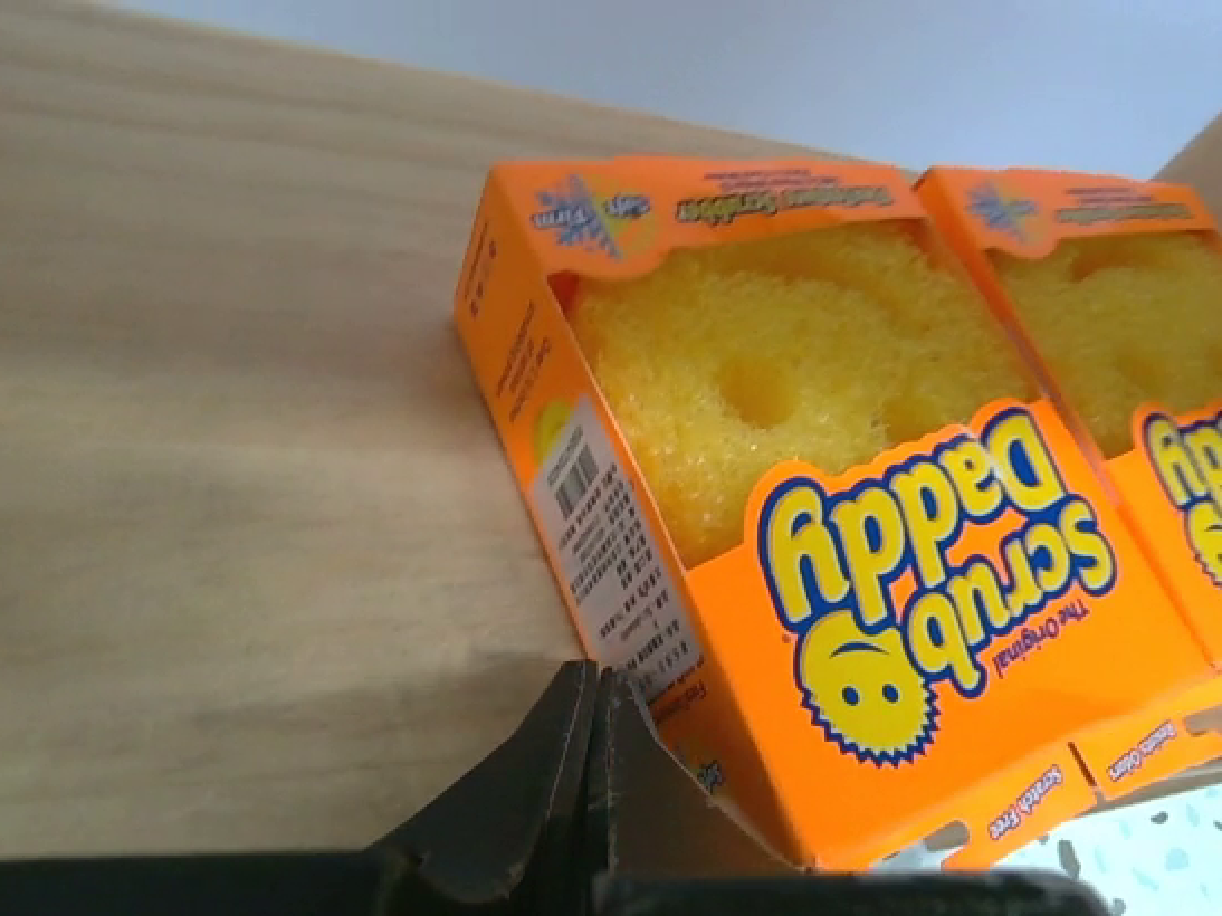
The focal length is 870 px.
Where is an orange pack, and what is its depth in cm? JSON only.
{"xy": [818, 512], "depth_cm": 14.9}
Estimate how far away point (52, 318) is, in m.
0.161
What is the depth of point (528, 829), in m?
0.082
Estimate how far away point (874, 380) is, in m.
0.170
